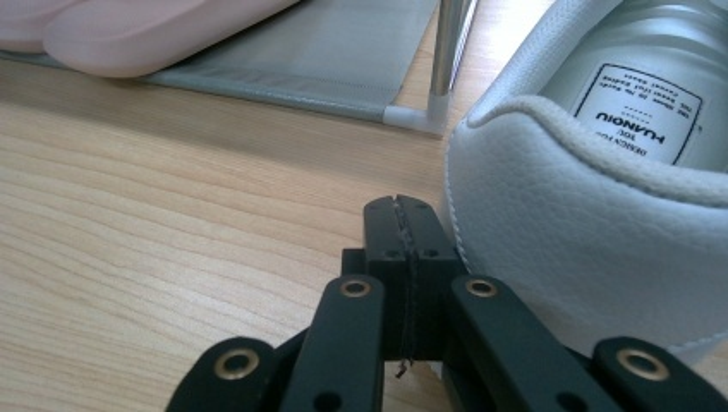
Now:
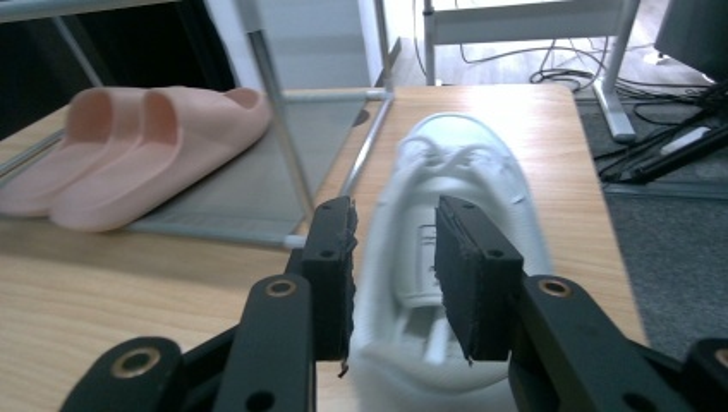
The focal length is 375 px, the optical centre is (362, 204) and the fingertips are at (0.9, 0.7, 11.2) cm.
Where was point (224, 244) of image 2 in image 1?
[292, 111]
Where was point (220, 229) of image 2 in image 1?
[285, 90]
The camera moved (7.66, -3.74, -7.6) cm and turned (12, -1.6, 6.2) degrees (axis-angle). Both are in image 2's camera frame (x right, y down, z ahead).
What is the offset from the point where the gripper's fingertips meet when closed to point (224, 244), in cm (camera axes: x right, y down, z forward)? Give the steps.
Same point in image 1: (292, 111)
Lens distortion: small
Corrected for the turn = (292, 111) rotated by (-12, 1.6, -6.2) degrees = (299, 199)
Parallax in x = 299 - 224 = 75 px
Pixels from centre = 299 - 362 = -63 px
Depth = (focal length · move right - pixels from centre · move ahead) / parallax = (375 · 7.66 - (-63) · (-7.6)) / 75 = (2872.5 - 478.8) / 75 = 2393.7 / 75 = 31.9 cm
Right of the camera ≈ -11.9 cm
Down from the camera ≈ 3.4 cm
Offset = (right, down, depth) - fingertips = (-11.9, 3.4, 31.9) - (0.9, 0.7, 11.2) = (-12.8, 2.7, 20.7) cm
Between the fingers? no
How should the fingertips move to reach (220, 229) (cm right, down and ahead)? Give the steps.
Same point in image 1: (285, 90)
Lens distortion: small
Corrected for the turn = (285, 90) rotated by (-12, 1.6, -6.2) degrees = (291, 180)
Parallax in x = 291 - 220 = 71 px
Pixels from centre = 291 - 362 = -71 px
Depth = (focal length · move right - pixels from centre · move ahead) / parallax = (375 · 7.66 - (-71) · (-7.6)) / 71 = (2872.5 - 539.6) / 71 = 2332.9 / 71 = 32.9 cm
Right of the camera = (x - centre x) · depth / focal length = (220 - 362) · 32.9 / 375 = -12.5 cm
Down from the camera = (y - centre y) · depth / focal length = (229 - 204) · 32.9 / 375 = 2.2 cm
Offset = (right, down, depth) - fingertips = (-12.5, 2.2, 32.9) - (0.9, 0.7, 11.2) = (-13.4, 1.5, 21.7) cm
Between the fingers? no
